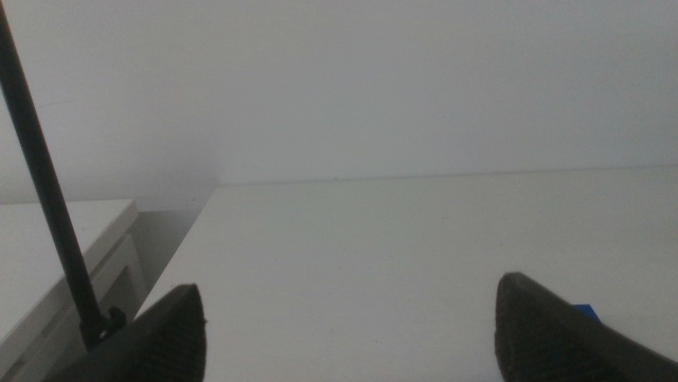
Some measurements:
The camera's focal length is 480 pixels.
The axial distance from the jaws to the thin black rod is 29.1cm.
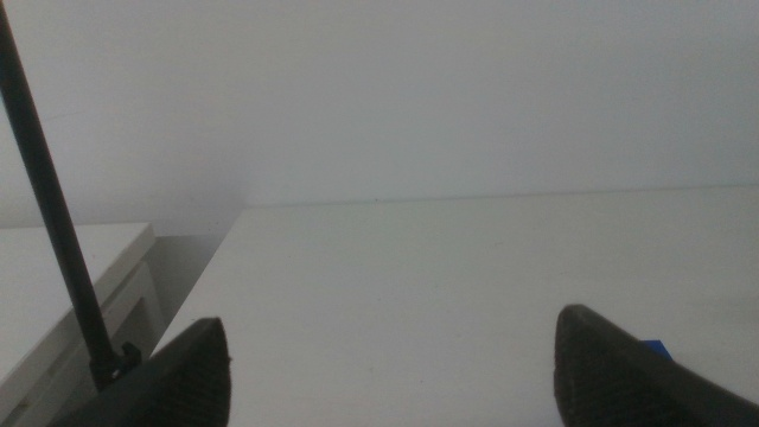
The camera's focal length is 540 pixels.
The axial distance from the jaws to the thin black rod is 29.0cm.
